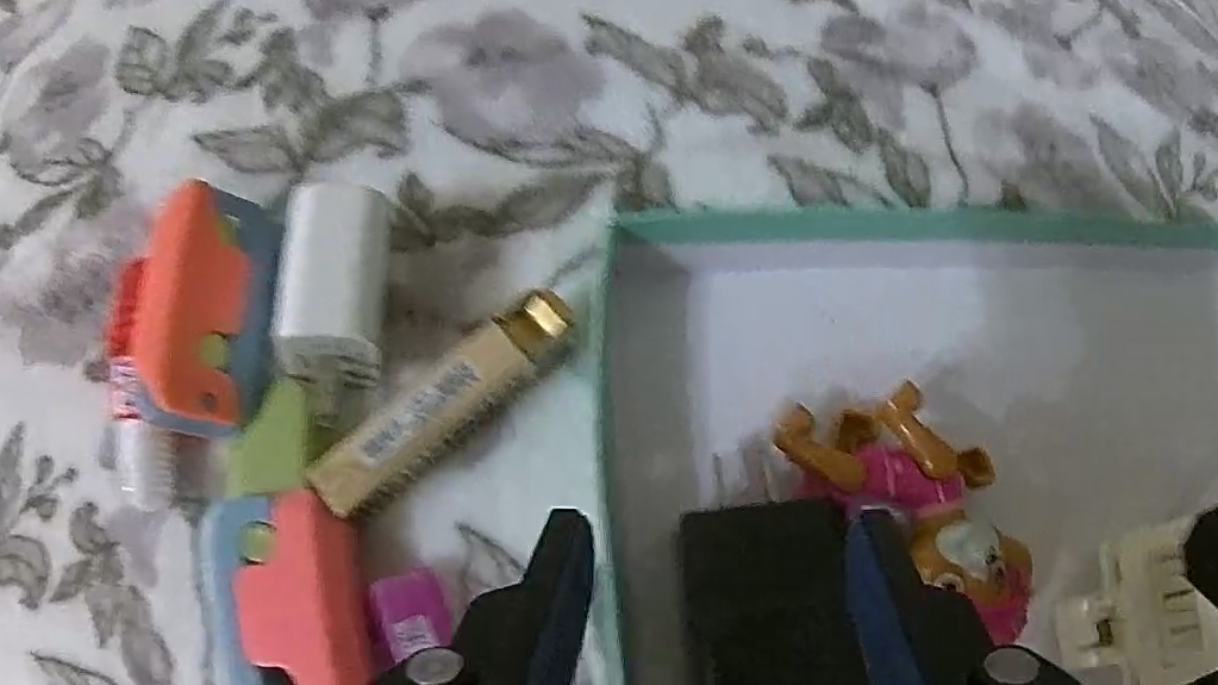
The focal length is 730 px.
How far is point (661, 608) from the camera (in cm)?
18.4
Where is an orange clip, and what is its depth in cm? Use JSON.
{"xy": [183, 311], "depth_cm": 16.1}
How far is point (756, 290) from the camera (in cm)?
22.1
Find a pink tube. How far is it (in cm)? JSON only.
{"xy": [410, 609], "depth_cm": 16.5}
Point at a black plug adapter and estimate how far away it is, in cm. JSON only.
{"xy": [767, 615], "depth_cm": 16.0}
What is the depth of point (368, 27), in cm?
23.8
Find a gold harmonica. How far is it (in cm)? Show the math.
Pixel: (445, 406)
Opposite edges: (420, 373), (468, 434)
Size in pixels = √((468 - 420)² + (434 - 373)²) = 78 px
Real size ≈ 2.0 cm
Depth = focal length · real size / size in pixels = 730 · 2.0 / 78 = 18.7 cm
